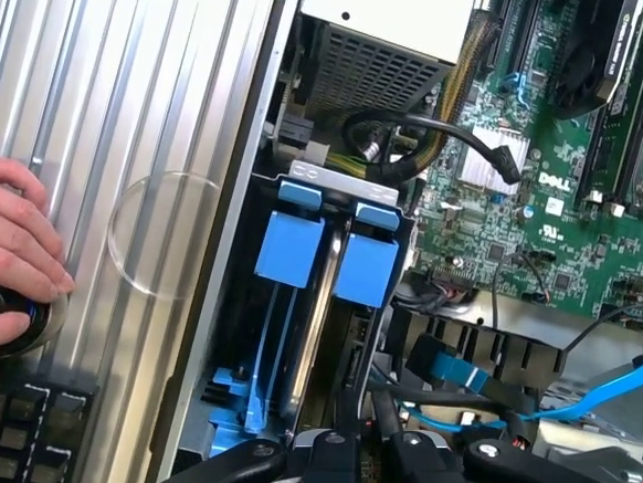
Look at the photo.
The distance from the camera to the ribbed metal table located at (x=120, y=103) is 32.0 centimetres.
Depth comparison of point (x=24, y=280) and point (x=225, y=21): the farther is point (x=225, y=21).
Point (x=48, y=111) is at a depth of 31.5 centimetres.
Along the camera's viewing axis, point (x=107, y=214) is 32.1 centimetres out.
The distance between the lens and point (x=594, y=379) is 30.3 centimetres.
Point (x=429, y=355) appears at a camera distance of 23.0 centimetres.
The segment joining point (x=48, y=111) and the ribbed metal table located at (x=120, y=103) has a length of 5.1 centimetres.
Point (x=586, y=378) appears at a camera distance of 35.3 centimetres.
